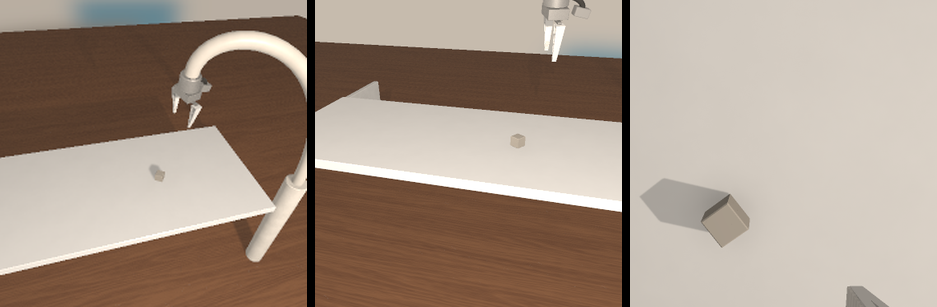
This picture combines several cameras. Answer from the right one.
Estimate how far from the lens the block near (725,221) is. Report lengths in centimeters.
around 36.7 centimeters
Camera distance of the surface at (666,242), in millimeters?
around 402 millimeters
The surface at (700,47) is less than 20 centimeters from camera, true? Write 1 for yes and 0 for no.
0
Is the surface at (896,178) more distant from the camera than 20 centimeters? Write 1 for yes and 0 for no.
1
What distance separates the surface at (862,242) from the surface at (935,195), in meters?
around 0.080 meters
